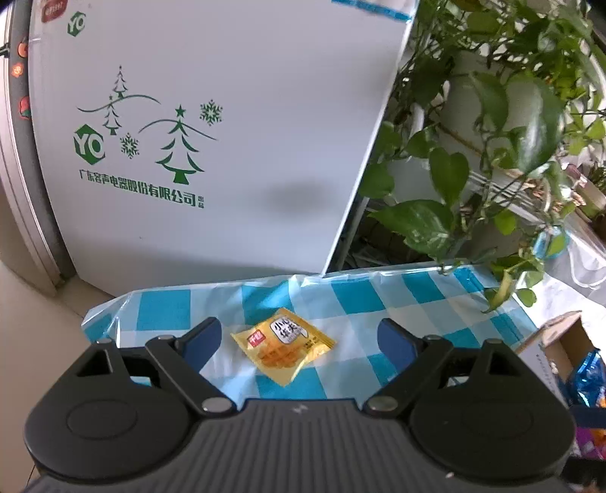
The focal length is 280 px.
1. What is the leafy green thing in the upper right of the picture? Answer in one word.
Plant
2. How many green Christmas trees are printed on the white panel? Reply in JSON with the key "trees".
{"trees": 2}
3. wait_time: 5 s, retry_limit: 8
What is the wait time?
5 seconds
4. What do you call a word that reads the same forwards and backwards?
A palindrome
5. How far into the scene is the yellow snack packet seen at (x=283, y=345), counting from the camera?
238 mm
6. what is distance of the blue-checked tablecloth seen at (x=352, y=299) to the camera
321 mm
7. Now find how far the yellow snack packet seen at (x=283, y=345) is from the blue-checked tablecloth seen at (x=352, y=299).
115 mm
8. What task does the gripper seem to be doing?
Picking up a yellow snack packet
